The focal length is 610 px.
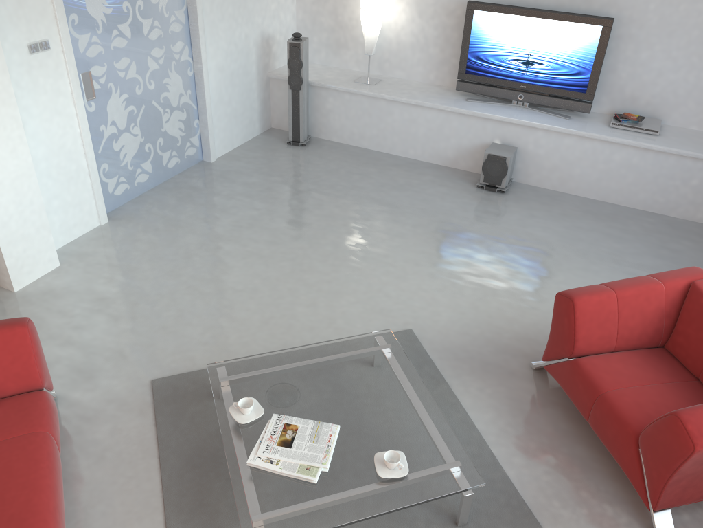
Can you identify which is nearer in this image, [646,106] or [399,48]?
[646,106]

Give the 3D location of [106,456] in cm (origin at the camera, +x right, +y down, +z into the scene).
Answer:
(-128, 100, 318)

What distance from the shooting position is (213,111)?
6139 millimetres

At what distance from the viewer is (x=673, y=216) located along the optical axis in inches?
223

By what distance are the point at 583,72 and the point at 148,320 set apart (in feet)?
14.7

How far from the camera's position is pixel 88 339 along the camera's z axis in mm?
3929

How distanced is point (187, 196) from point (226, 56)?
5.08ft

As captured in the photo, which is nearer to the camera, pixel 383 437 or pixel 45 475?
pixel 45 475

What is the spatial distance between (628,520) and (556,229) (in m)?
2.90

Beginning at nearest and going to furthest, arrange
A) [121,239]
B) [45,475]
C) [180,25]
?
[45,475], [121,239], [180,25]

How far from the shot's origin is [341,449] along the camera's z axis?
9.52 feet

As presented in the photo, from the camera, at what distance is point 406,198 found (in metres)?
5.79

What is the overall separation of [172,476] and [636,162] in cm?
477

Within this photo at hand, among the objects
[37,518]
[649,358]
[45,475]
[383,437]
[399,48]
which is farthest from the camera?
[399,48]

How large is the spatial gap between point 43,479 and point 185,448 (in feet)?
2.51

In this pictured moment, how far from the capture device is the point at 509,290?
15.0 feet

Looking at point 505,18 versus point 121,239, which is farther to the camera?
point 505,18

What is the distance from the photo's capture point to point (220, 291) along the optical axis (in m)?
4.42

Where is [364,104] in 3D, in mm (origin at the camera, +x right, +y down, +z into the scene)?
(144, -1711, 6528)

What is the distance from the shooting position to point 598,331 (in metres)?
3.37

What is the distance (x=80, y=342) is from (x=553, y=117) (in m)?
4.65

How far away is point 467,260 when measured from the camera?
490 centimetres

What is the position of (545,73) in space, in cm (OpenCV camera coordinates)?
(188, -185, 591)
